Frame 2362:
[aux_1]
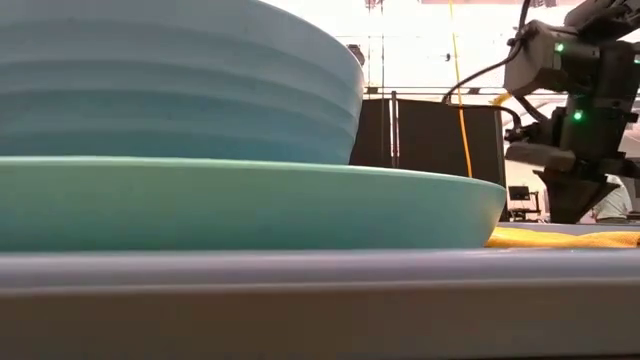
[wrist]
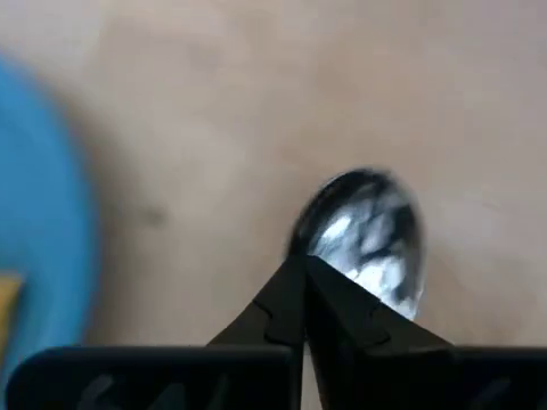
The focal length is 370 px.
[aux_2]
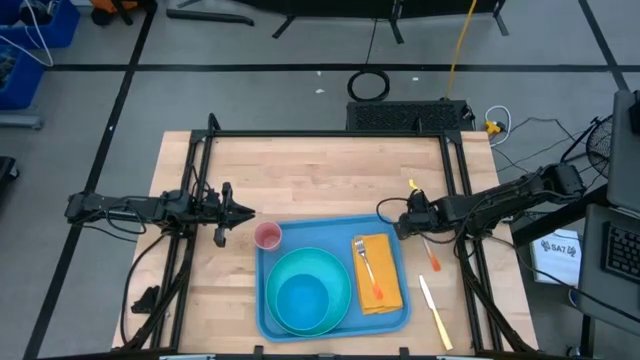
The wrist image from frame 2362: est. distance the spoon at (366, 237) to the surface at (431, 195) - 34 millimetres
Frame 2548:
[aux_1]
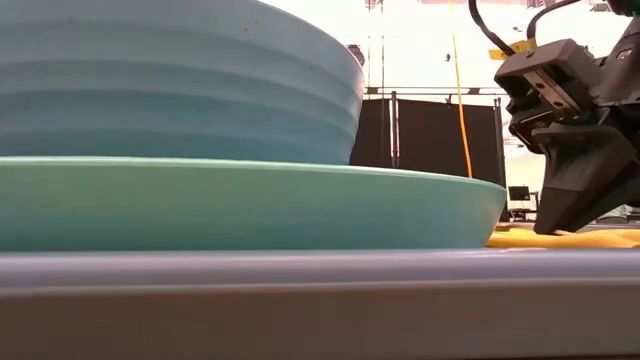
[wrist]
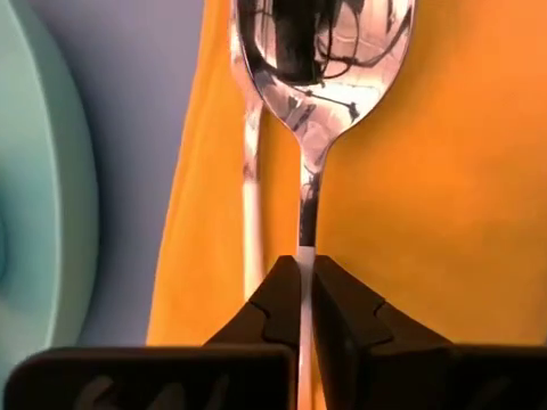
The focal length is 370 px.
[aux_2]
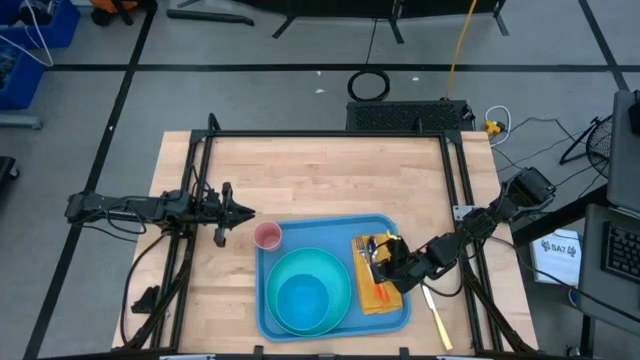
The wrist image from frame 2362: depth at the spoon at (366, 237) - 109 millimetres
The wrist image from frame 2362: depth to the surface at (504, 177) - 126 millimetres
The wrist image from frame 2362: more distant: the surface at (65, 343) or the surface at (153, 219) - the surface at (153, 219)
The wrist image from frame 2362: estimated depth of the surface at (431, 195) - 126 millimetres
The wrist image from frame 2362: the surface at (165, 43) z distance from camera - 125 millimetres
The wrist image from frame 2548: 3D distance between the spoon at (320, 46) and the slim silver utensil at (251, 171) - 41 millimetres
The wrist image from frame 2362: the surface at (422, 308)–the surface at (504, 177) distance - 52 millimetres
